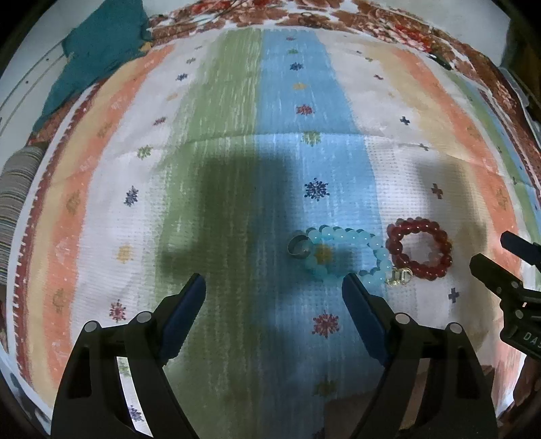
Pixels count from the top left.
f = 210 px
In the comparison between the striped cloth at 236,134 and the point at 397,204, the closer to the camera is the point at 397,204.
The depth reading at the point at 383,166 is 188 mm.
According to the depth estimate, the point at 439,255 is 157 mm from the camera.
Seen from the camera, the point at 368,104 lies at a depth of 225 mm.
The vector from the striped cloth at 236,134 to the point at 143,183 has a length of 113 mm.
